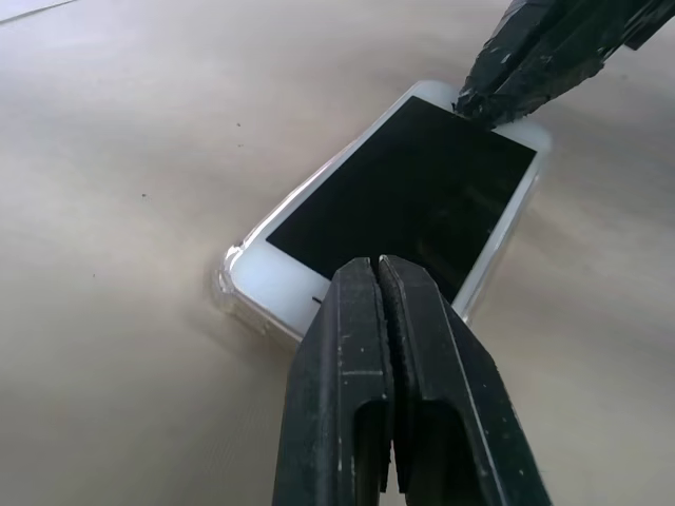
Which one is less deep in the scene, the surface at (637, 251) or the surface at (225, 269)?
the surface at (225, 269)
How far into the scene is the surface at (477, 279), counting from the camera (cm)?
11.5cm
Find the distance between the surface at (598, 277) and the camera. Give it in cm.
12.5cm
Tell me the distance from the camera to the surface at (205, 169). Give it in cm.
13.0cm
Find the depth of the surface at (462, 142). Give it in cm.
14.6cm
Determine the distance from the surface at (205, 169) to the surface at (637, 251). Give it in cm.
14.1cm
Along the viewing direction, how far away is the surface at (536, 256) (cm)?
12.7cm
